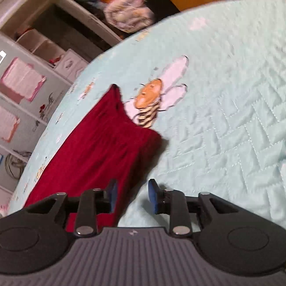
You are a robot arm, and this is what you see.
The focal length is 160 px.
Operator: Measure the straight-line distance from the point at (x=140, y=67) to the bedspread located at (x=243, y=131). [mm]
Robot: 308 mm
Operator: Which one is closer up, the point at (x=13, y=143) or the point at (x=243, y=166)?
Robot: the point at (x=243, y=166)
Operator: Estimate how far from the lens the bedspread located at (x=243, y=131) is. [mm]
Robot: 123 mm
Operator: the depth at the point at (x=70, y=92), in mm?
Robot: 1174 mm
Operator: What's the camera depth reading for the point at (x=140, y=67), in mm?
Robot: 363 mm
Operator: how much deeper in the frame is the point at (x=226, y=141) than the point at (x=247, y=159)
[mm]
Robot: 21 mm
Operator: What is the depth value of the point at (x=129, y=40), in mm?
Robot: 629 mm
